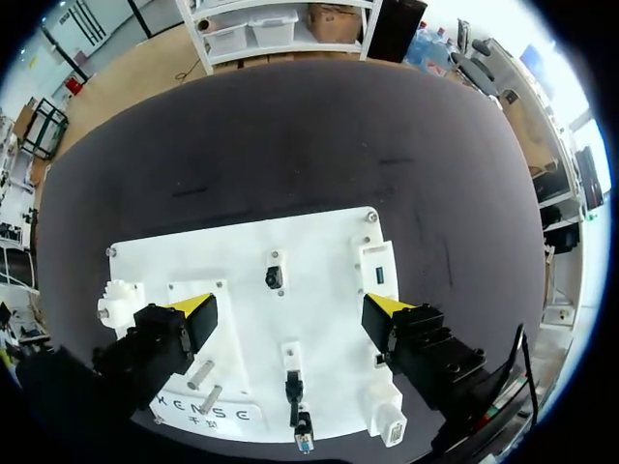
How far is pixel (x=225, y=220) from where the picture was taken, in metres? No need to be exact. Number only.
0.18
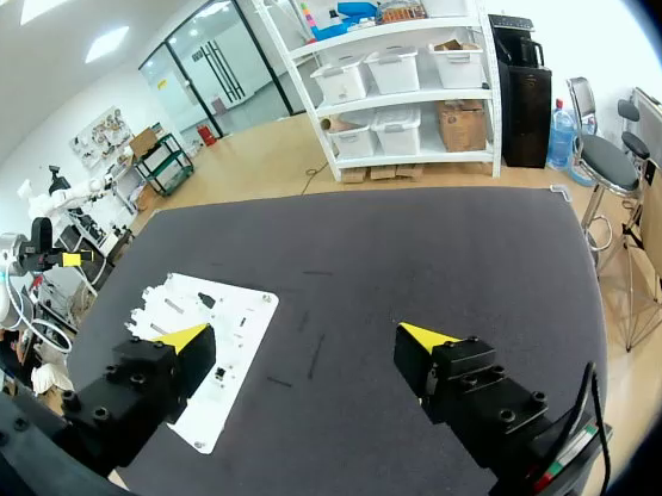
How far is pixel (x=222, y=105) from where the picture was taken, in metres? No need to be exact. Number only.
2.89
